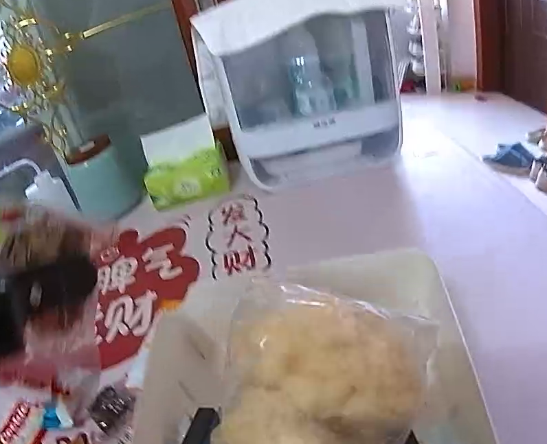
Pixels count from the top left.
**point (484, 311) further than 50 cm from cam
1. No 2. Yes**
1

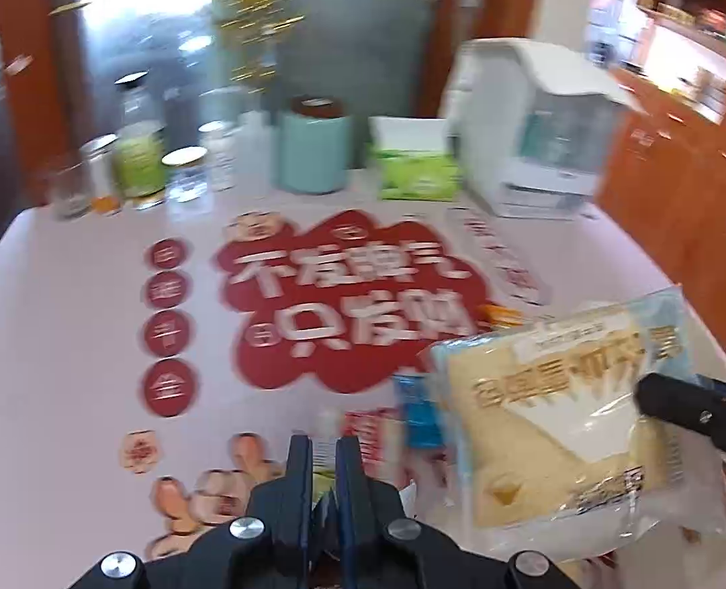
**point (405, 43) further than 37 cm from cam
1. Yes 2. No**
1

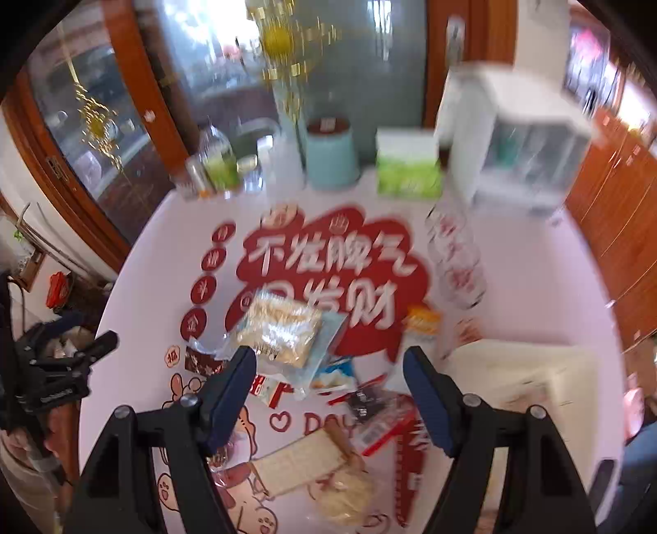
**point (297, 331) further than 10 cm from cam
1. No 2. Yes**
2

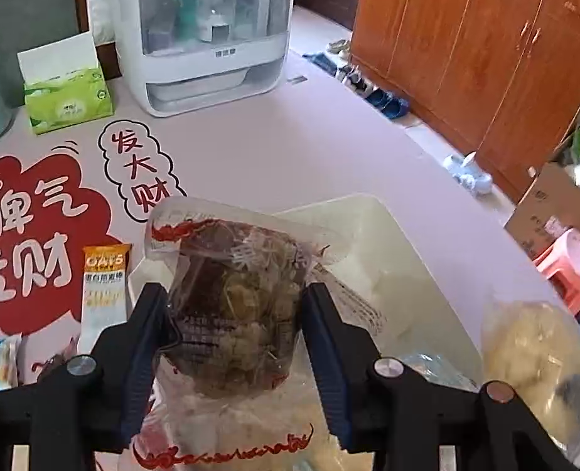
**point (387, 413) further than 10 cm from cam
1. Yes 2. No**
2

